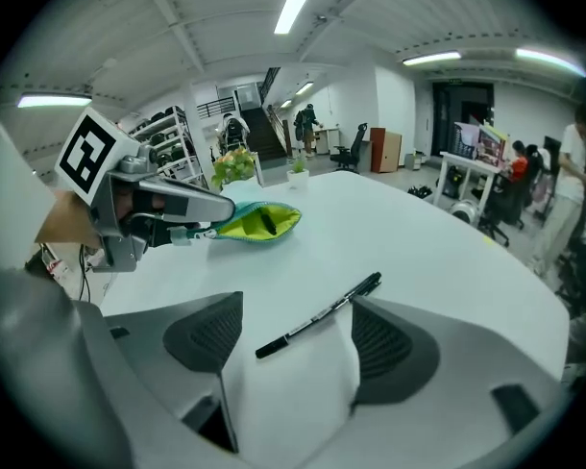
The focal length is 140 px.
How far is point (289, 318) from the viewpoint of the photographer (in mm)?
132

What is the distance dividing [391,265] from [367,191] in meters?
0.24

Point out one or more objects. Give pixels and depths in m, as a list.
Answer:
- pen (321, 315): 0.122 m

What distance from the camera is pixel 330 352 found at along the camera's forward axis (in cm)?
10.1

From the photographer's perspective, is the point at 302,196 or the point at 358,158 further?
the point at 358,158

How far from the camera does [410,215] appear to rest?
0.23 m

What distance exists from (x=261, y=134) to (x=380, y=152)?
4771 mm

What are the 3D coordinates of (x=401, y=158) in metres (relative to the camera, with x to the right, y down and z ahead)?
(2.680, -1.871, 2.845)

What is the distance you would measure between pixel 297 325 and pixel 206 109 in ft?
30.43

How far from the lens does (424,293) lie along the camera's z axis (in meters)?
0.12

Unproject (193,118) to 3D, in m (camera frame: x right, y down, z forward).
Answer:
(-2.036, -2.329, 2.125)

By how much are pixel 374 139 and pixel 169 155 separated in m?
4.24

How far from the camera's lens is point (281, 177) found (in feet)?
11.04

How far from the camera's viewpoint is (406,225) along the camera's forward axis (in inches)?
8.32

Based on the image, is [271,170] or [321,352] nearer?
[321,352]

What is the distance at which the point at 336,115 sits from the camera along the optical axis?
3.22 m

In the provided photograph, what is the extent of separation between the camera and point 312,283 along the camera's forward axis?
16.0cm
